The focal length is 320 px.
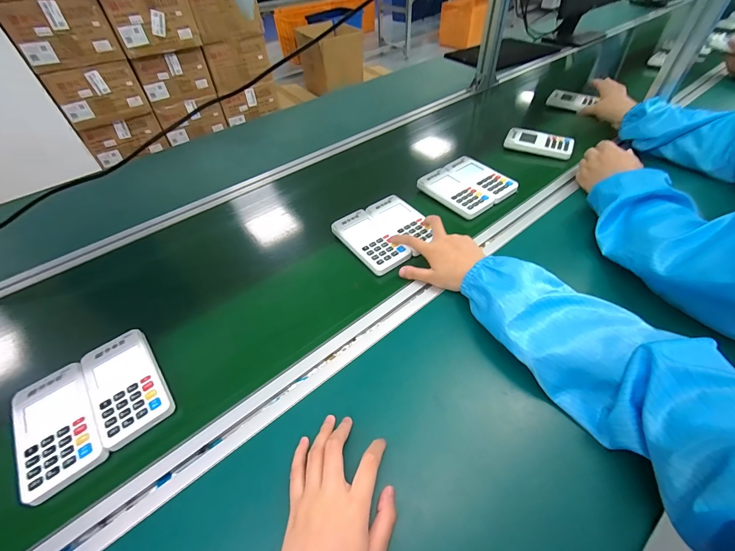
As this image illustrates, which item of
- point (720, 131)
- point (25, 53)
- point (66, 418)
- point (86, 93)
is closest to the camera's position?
point (66, 418)

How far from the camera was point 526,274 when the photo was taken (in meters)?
0.390

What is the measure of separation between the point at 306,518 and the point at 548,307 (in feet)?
1.038

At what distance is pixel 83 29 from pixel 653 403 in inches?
70.07

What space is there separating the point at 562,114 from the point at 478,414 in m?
0.808

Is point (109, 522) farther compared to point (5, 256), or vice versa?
point (5, 256)

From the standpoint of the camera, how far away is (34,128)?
1.418 meters

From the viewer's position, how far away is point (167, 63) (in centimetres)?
131.6

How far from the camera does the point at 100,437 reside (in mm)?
338

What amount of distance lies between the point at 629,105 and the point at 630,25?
4.919 ft

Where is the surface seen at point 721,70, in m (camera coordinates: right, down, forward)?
(1.008, -0.585, 0.919)

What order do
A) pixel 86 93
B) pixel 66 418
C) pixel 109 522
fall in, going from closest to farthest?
1. pixel 109 522
2. pixel 66 418
3. pixel 86 93

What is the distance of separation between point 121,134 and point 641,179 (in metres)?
1.753

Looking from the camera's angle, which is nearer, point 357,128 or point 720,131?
point 720,131

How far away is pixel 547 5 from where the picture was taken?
1.231 metres

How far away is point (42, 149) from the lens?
1.454 metres

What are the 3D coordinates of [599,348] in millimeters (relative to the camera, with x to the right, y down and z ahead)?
(235, 73, 325)

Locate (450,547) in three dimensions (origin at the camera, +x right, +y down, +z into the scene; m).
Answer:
(0.088, 0.290, 0.344)

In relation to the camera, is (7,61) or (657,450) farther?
(7,61)

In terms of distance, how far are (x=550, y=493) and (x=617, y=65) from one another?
2.146 meters

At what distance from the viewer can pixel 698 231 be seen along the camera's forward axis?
0.381 m

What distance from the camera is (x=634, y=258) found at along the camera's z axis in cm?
41.8

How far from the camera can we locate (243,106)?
61.69 inches
